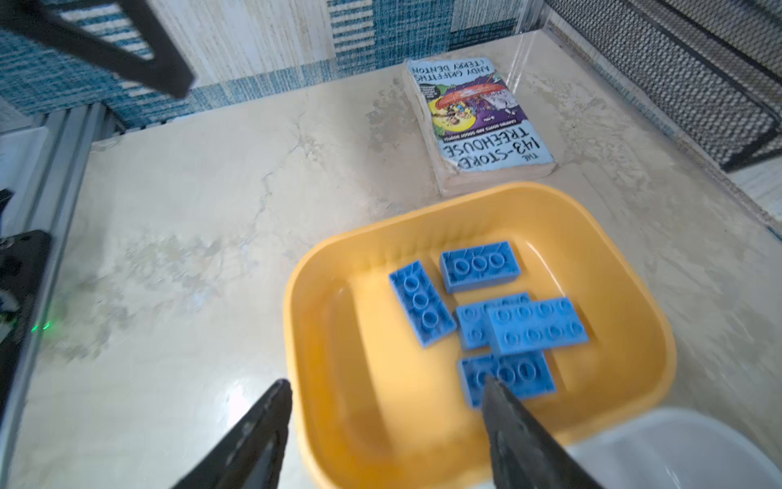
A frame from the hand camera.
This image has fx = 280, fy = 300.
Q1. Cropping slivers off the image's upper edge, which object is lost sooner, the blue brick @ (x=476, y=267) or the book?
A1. the book

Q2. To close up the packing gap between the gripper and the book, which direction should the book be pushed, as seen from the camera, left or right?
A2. left

